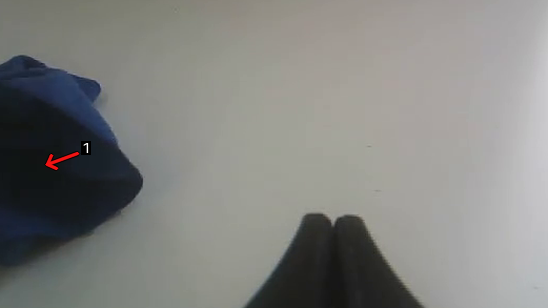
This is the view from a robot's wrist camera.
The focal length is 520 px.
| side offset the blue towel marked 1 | 17.0 centimetres to the left |
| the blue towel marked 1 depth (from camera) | 32.0 centimetres |
